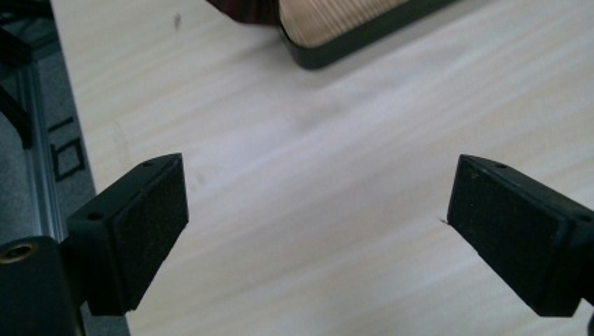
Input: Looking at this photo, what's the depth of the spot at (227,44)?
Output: 10.0 inches
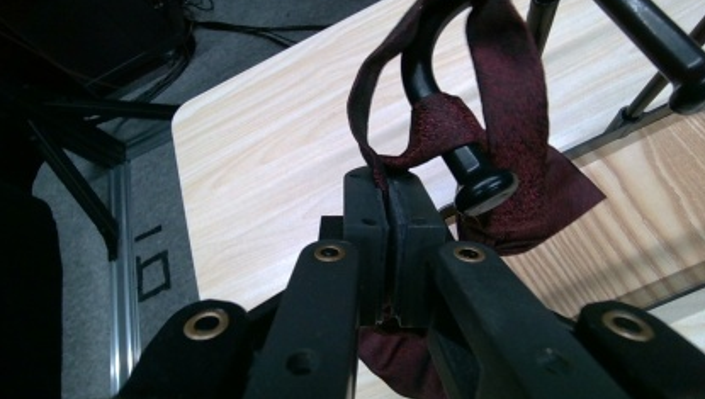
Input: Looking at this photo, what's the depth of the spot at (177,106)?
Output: 46.5 inches
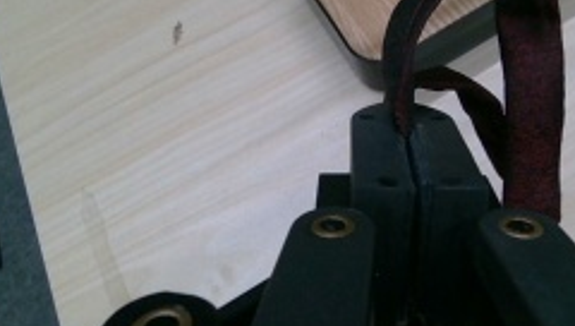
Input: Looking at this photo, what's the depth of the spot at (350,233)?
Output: 2.9 inches
